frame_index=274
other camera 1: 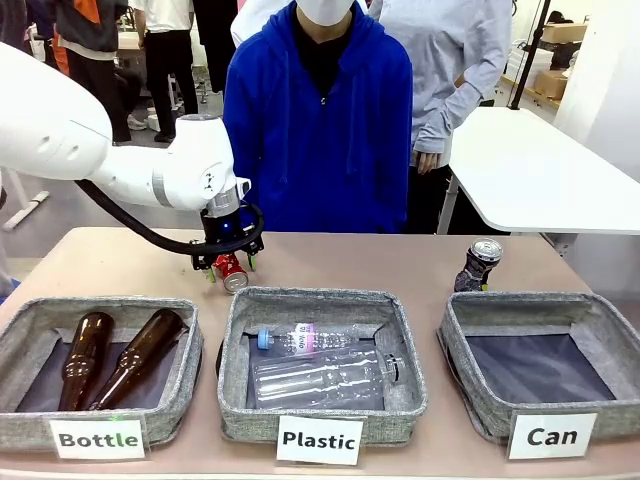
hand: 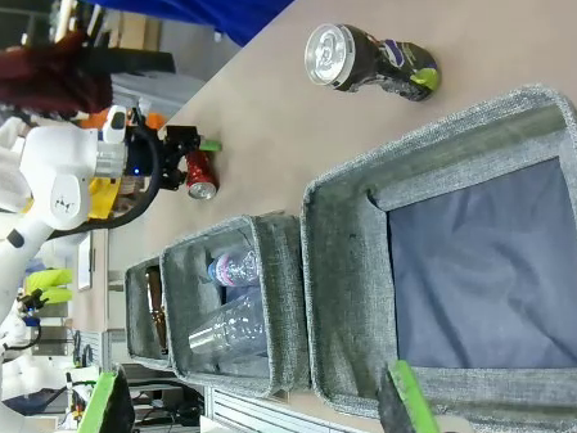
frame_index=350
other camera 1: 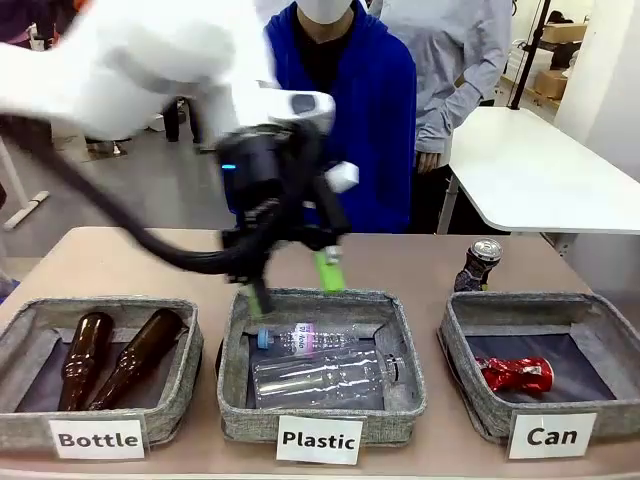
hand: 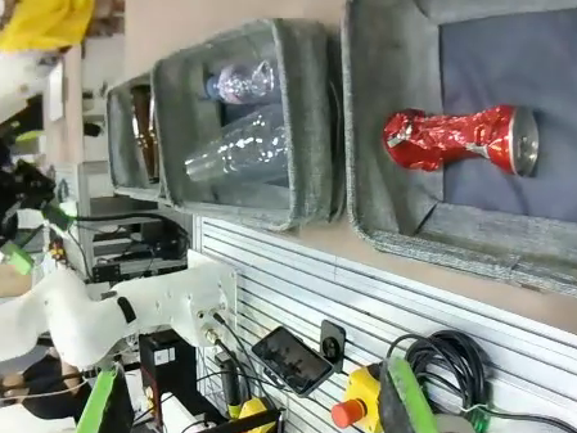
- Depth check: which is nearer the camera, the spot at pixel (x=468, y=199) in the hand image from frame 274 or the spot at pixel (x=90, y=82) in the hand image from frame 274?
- the spot at pixel (x=468, y=199) in the hand image from frame 274
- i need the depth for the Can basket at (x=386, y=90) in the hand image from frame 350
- about 39.7 cm
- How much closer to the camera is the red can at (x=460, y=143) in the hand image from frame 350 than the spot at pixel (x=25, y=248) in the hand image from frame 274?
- 34.2 cm
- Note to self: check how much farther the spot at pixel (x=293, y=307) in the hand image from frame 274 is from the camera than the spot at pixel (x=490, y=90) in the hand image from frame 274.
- about 14.1 cm
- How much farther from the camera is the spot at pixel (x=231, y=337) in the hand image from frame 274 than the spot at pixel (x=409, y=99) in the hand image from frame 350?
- 20.7 cm
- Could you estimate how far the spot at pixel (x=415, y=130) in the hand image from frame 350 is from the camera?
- about 35.9 cm
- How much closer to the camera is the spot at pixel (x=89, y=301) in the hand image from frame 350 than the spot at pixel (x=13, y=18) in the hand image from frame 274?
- 333.7 cm
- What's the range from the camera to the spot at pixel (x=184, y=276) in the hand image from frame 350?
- about 99.8 cm
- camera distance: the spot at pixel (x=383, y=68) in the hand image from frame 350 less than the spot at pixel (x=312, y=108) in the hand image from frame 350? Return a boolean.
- true
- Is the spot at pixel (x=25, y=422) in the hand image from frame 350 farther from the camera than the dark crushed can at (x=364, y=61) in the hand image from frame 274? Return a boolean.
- true
